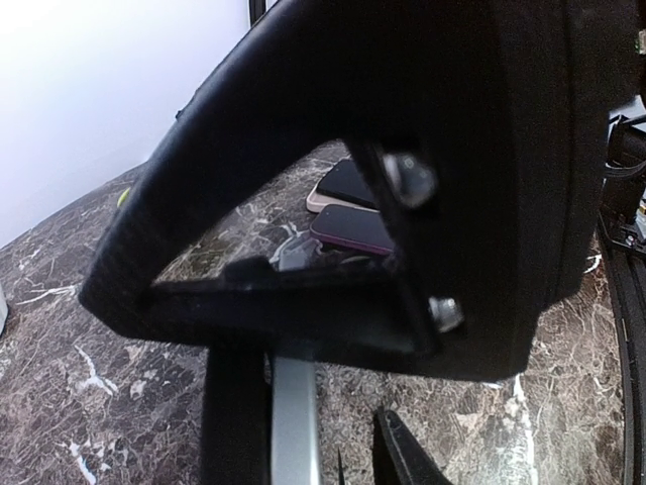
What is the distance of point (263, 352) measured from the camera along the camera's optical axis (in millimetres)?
60

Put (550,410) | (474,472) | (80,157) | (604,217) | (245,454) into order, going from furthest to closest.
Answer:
(80,157) > (604,217) > (550,410) > (474,472) > (245,454)

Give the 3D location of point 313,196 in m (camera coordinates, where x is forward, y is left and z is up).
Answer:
(0.406, 0.002, 0.056)

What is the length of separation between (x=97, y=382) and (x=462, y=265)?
0.879ft

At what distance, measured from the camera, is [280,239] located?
350 mm

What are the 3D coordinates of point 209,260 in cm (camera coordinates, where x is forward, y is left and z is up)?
(32.6, 10.2, -1.5)

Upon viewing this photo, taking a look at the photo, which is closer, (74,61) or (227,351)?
(227,351)

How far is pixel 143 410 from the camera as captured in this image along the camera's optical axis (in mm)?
195

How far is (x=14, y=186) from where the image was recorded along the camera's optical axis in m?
0.380

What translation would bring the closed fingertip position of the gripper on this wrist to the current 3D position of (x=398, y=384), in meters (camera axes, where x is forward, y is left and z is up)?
(0.120, -0.053, -0.039)

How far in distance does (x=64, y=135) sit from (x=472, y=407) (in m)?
0.624

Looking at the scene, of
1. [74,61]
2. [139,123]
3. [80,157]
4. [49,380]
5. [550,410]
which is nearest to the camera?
[550,410]

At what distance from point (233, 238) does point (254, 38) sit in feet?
1.098

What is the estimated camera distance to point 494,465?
0.157 meters

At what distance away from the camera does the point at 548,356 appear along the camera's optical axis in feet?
0.705

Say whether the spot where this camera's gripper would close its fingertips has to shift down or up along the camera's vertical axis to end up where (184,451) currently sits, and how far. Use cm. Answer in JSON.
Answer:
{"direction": "down", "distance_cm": 7.2}

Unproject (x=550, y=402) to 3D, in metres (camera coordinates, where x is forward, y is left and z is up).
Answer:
(0.184, -0.163, -0.109)

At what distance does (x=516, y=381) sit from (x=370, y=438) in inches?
4.41

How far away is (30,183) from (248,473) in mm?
569

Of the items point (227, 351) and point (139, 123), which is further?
point (139, 123)

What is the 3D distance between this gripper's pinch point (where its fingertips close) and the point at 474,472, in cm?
13.6

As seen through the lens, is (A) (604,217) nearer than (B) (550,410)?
No

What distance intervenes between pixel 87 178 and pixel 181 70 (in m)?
0.284

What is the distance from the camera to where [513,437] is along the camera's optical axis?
170 mm

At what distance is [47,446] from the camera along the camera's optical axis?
0.161 m

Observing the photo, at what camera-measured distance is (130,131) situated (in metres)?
0.547

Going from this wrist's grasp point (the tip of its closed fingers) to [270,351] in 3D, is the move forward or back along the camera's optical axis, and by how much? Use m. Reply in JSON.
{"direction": "back", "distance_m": 0.033}
